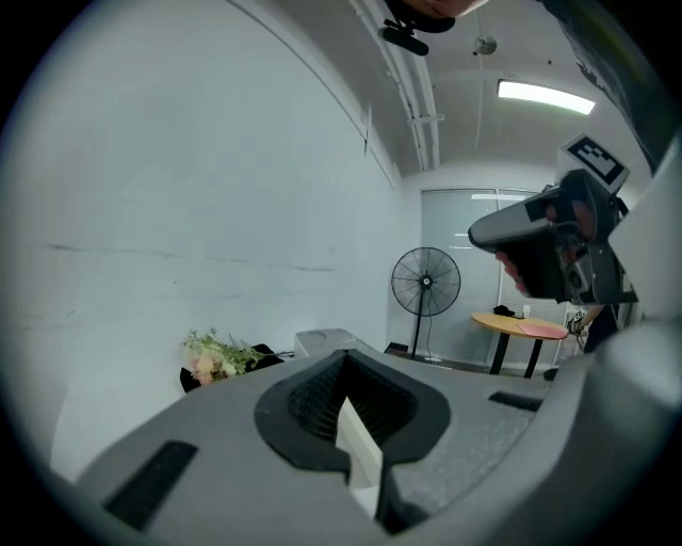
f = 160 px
Depth of the spot at <481, 310> from the viewer?
about 170.5 centimetres
The spot at <418, 230>: how much farther than the spot at <216, 199>?
about 179.0 centimetres
Tell me if the spot at <275, 158> is farther away than the spot at <217, 262>. Answer yes or no.
yes
distance from camera to the spot at <242, 135>?
about 37.1 centimetres
In this picture, how far from the camera is the spot at <208, 191>?
about 33.1 centimetres
